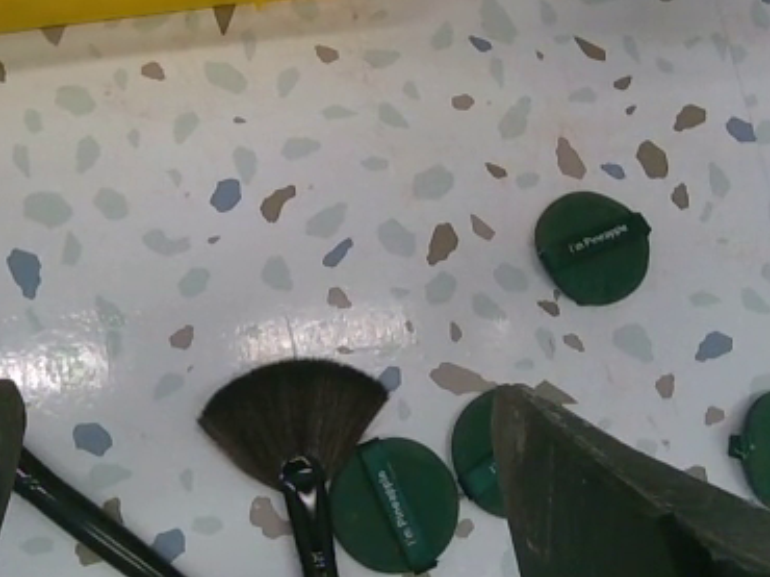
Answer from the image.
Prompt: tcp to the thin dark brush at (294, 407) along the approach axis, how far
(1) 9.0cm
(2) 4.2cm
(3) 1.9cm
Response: 1

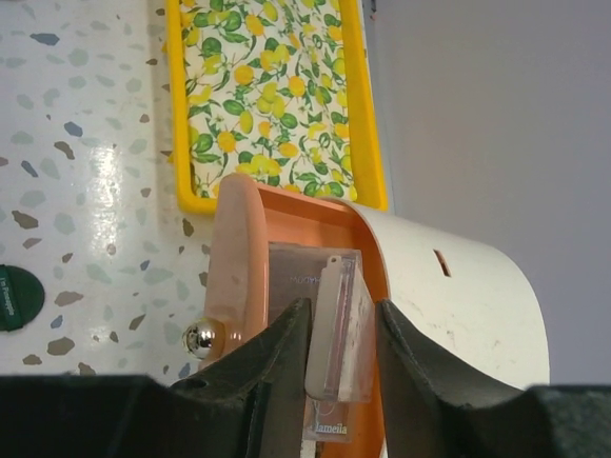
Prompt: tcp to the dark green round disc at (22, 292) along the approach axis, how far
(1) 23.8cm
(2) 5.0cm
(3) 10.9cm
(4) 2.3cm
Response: 3

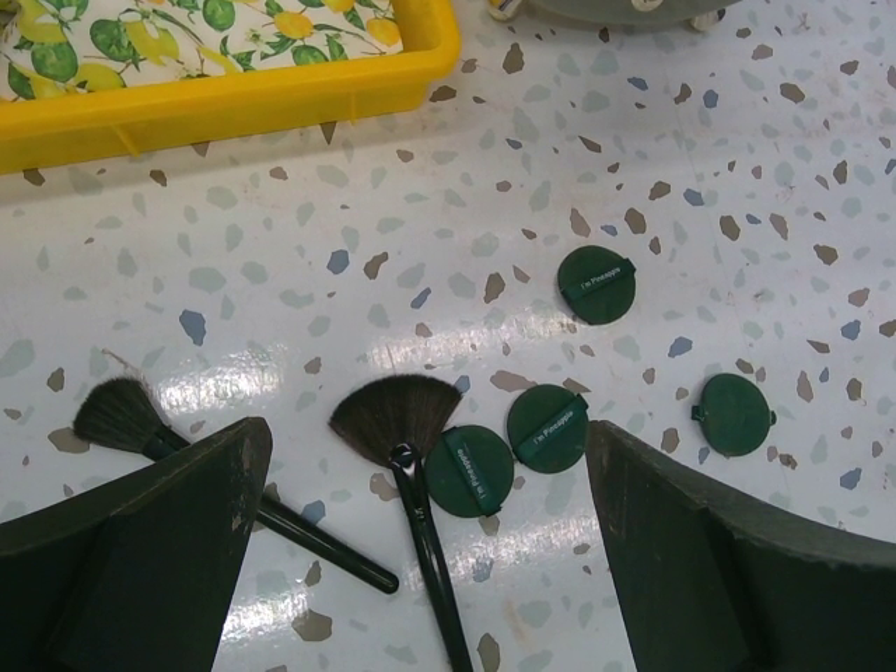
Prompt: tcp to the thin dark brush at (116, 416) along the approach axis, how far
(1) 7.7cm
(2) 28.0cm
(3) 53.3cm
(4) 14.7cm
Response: 1

